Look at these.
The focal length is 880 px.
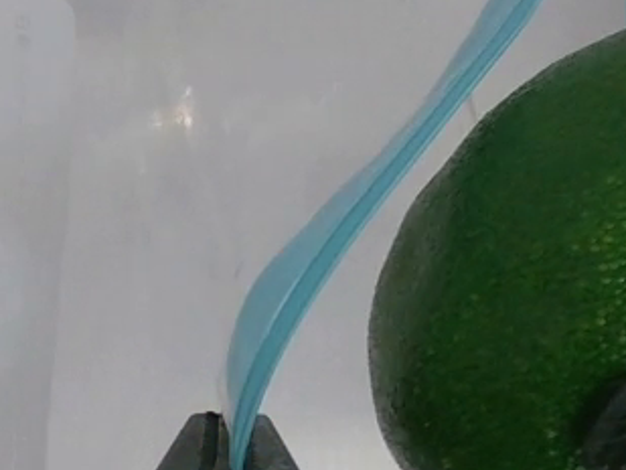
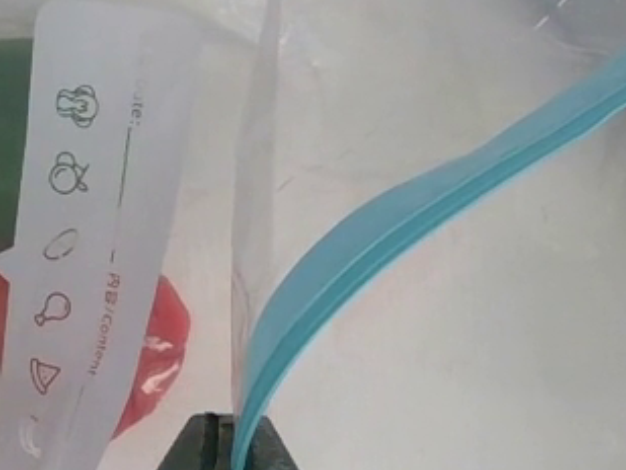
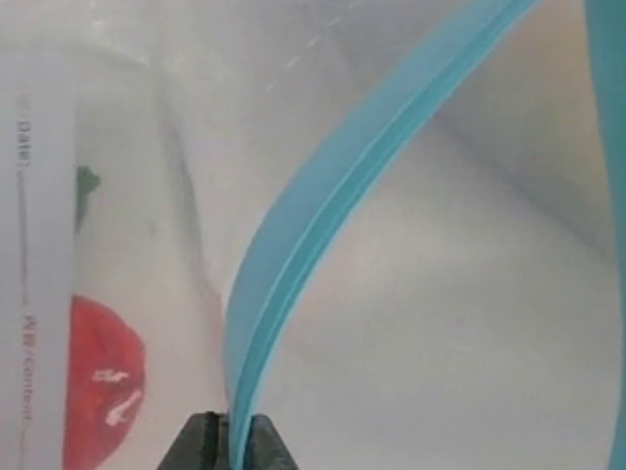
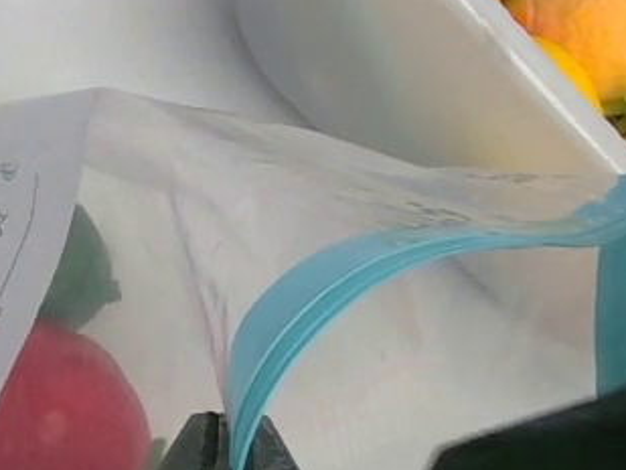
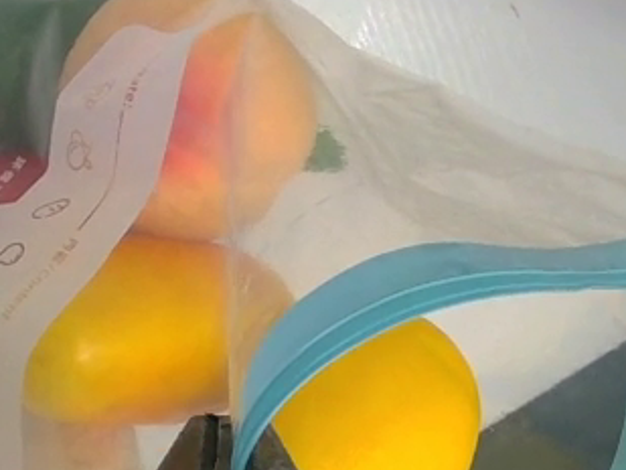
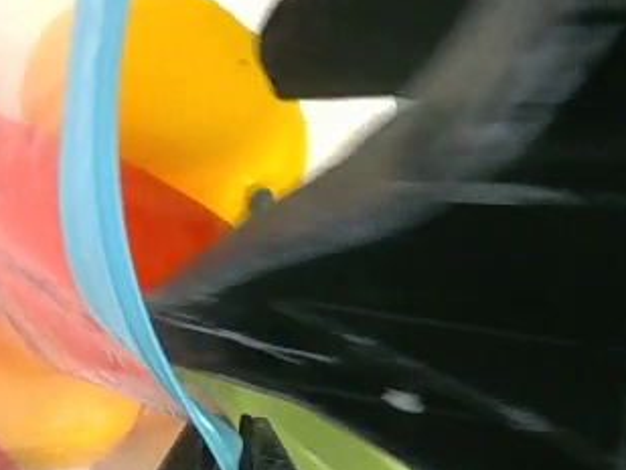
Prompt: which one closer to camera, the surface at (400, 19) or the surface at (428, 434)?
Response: The surface at (428, 434).

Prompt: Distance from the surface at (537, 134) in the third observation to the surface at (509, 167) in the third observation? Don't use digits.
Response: Thirty-five millimetres.

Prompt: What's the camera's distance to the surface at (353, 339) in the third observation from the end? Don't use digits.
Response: Four hundred ten millimetres.

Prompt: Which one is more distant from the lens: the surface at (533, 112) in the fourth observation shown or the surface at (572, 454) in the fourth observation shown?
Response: The surface at (533, 112) in the fourth observation shown.

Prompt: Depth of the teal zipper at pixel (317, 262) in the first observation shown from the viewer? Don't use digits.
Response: Three hundred thirteen millimetres.

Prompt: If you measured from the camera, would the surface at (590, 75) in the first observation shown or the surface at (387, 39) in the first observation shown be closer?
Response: The surface at (590, 75) in the first observation shown.

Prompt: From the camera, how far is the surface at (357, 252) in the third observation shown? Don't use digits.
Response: Three hundred seventy-five millimetres.

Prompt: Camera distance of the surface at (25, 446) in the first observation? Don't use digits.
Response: Two hundred eighty-nine millimetres.

